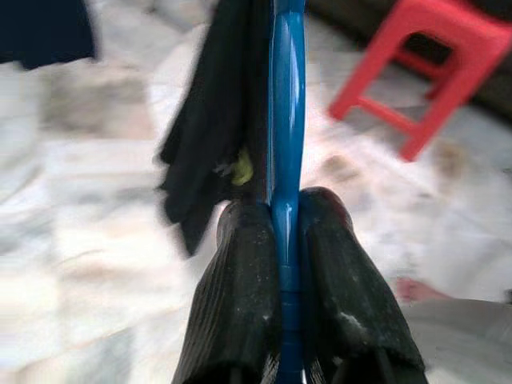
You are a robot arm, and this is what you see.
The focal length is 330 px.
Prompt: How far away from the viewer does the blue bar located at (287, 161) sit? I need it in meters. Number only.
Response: 0.084

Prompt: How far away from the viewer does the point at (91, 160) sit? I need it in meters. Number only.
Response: 0.889

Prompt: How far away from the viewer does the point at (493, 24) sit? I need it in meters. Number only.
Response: 0.810

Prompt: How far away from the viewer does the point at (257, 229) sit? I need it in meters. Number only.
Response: 0.075

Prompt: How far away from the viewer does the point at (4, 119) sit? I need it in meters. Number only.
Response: 0.899

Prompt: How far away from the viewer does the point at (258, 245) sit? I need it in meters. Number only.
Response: 0.069

